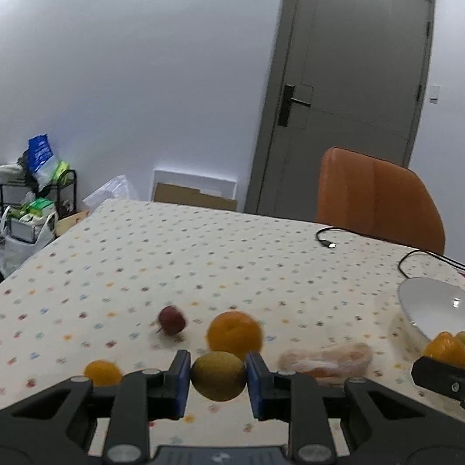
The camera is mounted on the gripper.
Prompt: If this scene were split into depth-ordered layers for compositing, would the layer for the red fruit near 172,319 sit below the layer for the small yellow-green fruit near 218,375?
Response: Yes.

Prompt: Making a collage where they overlap and the real depth order is kept, which of the small yellow-green fruit near 218,375 or the small tangerine near 102,372 goes behind?
Response: The small tangerine.

Prompt: Reading across the image the way English is read, which one comes later, the red fruit near 172,319 or the small tangerine near 102,372?
Response: The red fruit.

Prompt: With 12 o'clock as straight ahead, which is closer to the direction of the small tangerine near 102,372 for a viewer at the camera looking where it looks: 3 o'clock or 9 o'clock?
Response: 9 o'clock.

